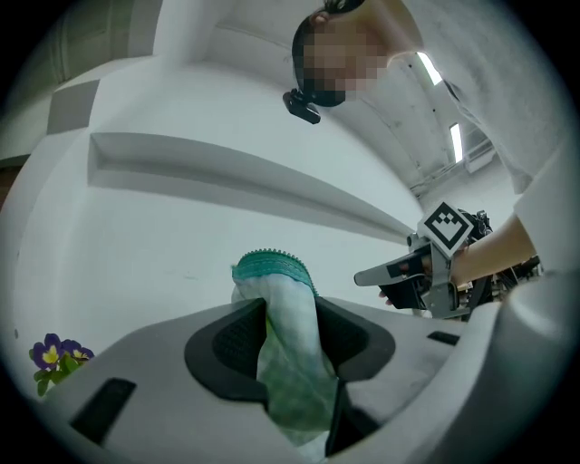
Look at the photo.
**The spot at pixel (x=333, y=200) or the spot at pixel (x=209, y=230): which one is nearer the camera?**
Closer: the spot at pixel (x=209, y=230)

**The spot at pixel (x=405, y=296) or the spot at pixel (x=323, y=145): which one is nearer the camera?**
Closer: the spot at pixel (x=405, y=296)

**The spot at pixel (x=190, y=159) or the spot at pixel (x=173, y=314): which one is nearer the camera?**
Closer: the spot at pixel (x=173, y=314)

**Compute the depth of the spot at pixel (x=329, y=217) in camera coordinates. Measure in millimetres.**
Close to 830 millimeters.

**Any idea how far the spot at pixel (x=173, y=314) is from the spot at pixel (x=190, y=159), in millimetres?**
Best guess: 565 millimeters.

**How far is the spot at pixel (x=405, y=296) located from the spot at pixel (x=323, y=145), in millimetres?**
Best guess: 992 millimeters.

